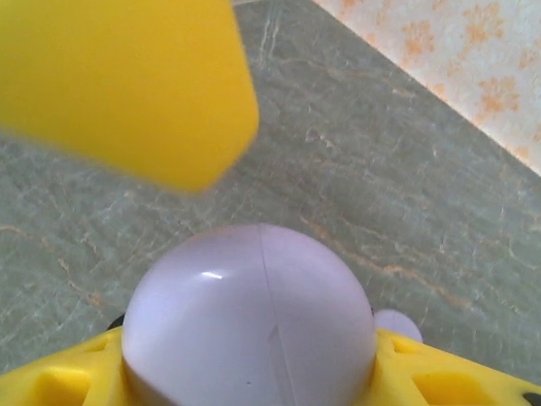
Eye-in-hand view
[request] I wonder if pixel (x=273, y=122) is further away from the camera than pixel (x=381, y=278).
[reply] yes
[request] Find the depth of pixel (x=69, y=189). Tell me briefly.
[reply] Its depth is about 36.9cm.
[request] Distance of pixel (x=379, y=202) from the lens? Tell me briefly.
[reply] That's 43.5cm.
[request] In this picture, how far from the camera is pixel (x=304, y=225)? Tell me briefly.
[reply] It's roughly 39.9cm from the lens.
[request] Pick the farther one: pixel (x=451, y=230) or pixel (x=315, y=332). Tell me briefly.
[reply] That would be pixel (x=451, y=230).
